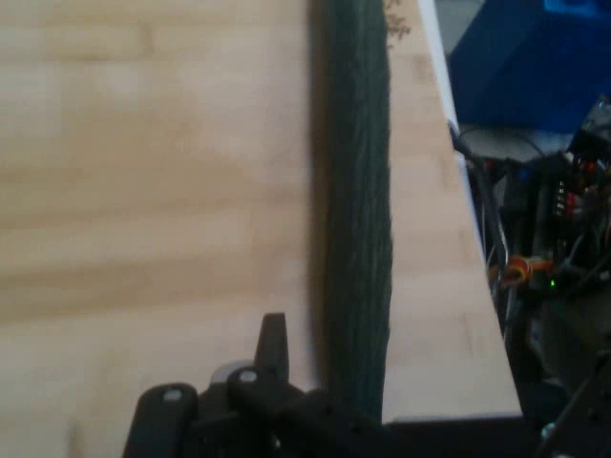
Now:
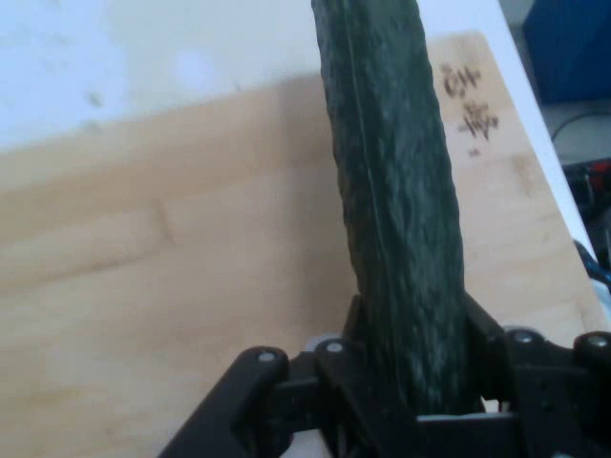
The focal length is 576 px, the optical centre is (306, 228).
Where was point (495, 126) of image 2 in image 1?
[407, 33]
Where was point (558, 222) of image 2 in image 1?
[437, 103]
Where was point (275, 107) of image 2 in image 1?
out of view
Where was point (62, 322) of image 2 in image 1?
[56, 91]
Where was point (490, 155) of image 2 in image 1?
[399, 50]
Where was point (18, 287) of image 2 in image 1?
[24, 60]
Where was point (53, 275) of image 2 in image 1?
[54, 57]
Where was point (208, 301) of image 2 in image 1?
[174, 101]
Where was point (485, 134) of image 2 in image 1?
[399, 36]
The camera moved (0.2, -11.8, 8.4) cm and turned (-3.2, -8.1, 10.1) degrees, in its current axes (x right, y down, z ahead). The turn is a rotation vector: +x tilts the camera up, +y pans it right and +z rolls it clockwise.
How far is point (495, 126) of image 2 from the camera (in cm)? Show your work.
Match in image 1: (407, 33)
Lens distortion: small
Corrected for the turn = (407, 33) rotated by (3.2, 8.1, -10.1) degrees = (455, -33)
Shift in y = -33 - 126 = -159 px
Pixels from centre = -33 - 228 = -261 px
Depth = (focal length * move down - pixels from centre * move ahead) / shift = (576 * (-11.8) - (-261) * 8.4) / (-159) = (-6796.8 - (-2192.4)) / (-159) = -4604.4 / (-159) = 29.0 cm
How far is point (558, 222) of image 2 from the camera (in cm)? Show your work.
Match in image 1: (437, 103)
Lens distortion: small
Corrected for the turn = (437, 103) rotated by (3.2, 8.1, -10.1) degrees = (500, 33)
Shift in y = 33 - 222 = -189 px
Pixels from centre = 33 - 228 = -195 px
Depth = (focal length * move down - pixels from centre * move ahead) / shift = (576 * (-11.8) - (-195) * 8.4) / (-189) = (-6796.8 - (-1638)) / (-189) = -5158.8 / (-189) = 27.3 cm
